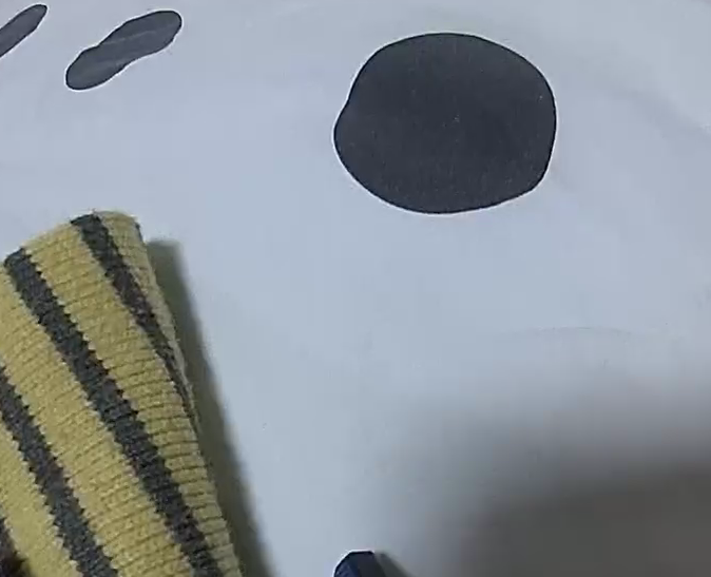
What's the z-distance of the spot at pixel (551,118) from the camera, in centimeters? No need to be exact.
15 cm

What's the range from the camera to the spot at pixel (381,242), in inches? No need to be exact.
6 in

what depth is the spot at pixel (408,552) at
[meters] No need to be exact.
0.11 m

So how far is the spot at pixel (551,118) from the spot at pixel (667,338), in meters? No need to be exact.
0.06 m

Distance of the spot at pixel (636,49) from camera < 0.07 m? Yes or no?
no

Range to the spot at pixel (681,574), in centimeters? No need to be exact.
9 cm

